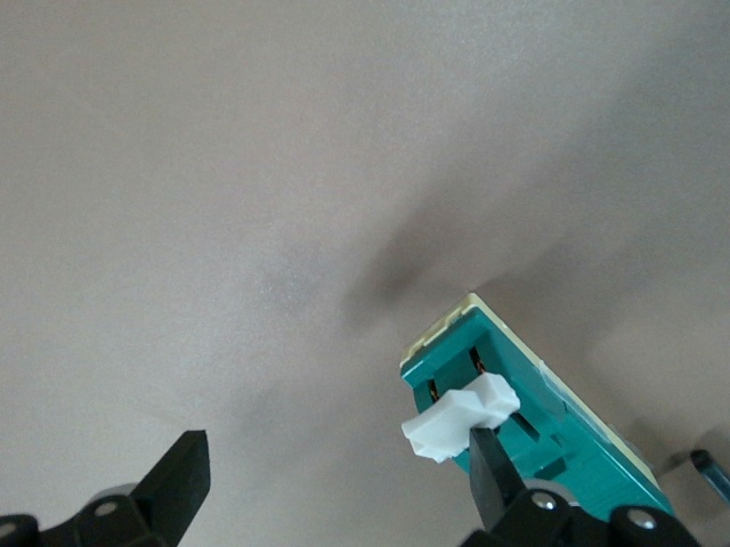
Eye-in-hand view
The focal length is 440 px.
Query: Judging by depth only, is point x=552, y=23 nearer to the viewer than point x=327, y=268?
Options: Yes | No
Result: Yes
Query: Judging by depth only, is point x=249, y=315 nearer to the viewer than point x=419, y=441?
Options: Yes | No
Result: No
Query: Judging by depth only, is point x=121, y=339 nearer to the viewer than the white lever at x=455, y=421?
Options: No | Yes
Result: No
